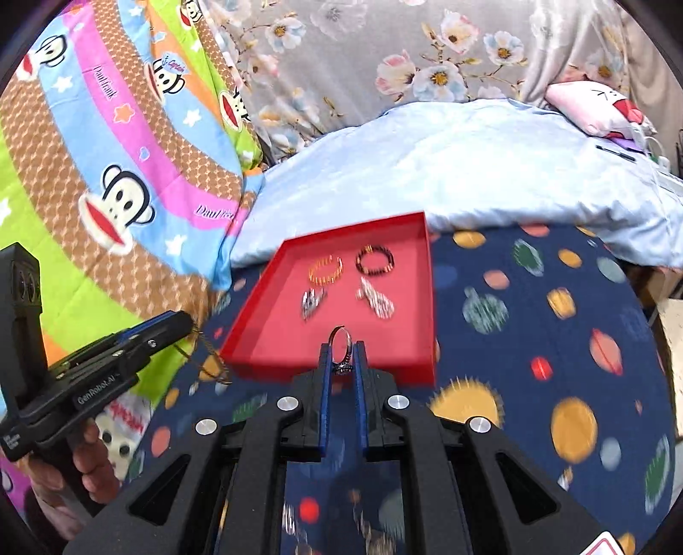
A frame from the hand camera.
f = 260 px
Can you tell how far the surface at (243, 380) is from the camera?
Answer:
12.1 inches
Can you tell how far the surface at (552, 376) is from the camera?
Answer:
6.9 inches
Can you tell how far the surface at (558, 307) is from the camera?
Answer:
8.7 inches
Can you tell how far the surface at (493, 224) is from the camera?
Answer:
13.4 inches
Can you tell how far the surface at (369, 345) is from the camera?
Answer:
11.2 inches
Can you tell how far the surface at (126, 287) is from the camera?
Answer:
14.9 inches
Give me the range from the camera to the surface at (355, 89).
Answer:
33.7 inches
